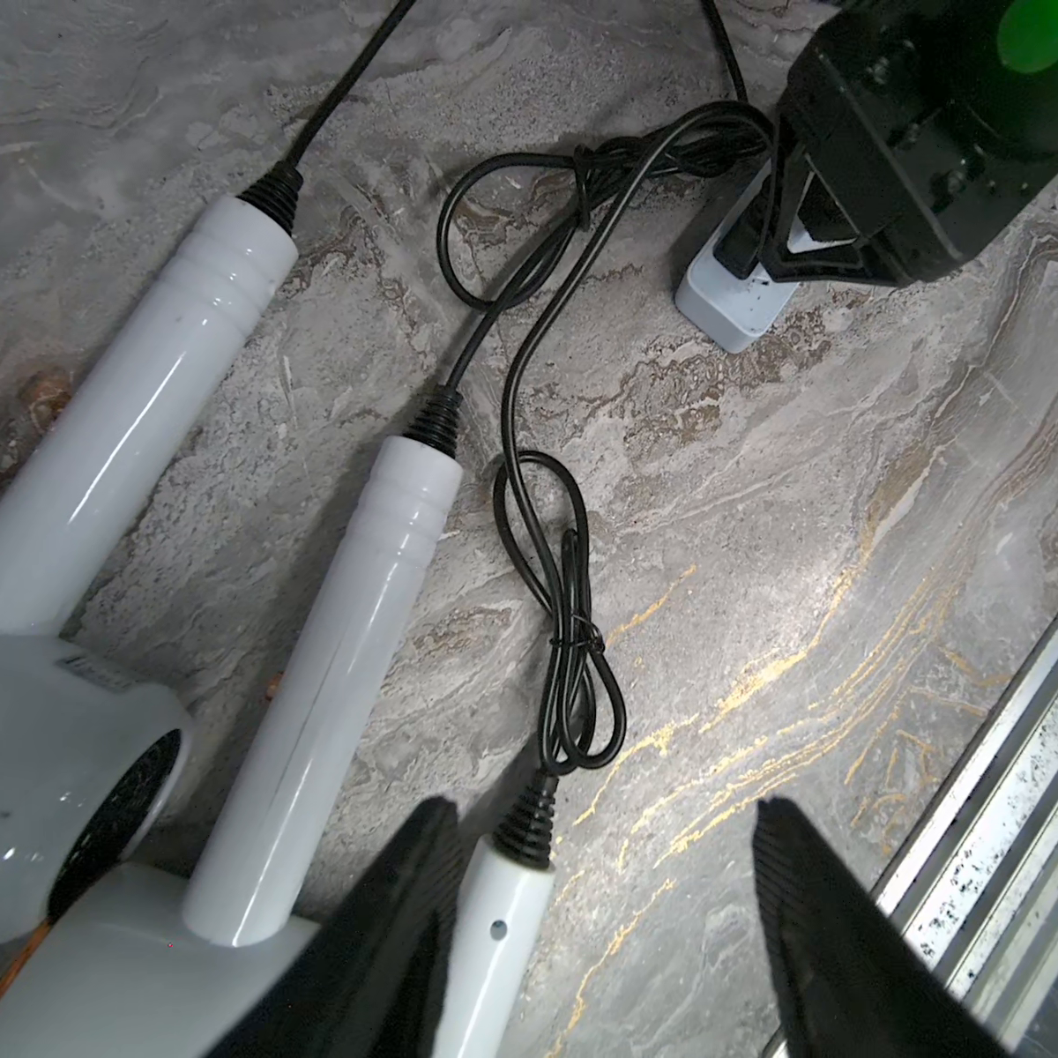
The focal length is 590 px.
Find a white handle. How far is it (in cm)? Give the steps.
Location: (239, 901)
Edge pixels: (282, 677), (368, 714)
Apparent size = √((368 − 282)² + (714 − 677)²) = 94 px
Actual size ≈ 3.2 cm
Distance from the camera = focal length × actual size / apparent size = 590 × 3.2 / 94 = 20.1 cm
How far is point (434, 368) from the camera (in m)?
0.26
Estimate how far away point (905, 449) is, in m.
0.29
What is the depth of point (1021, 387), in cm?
31.0
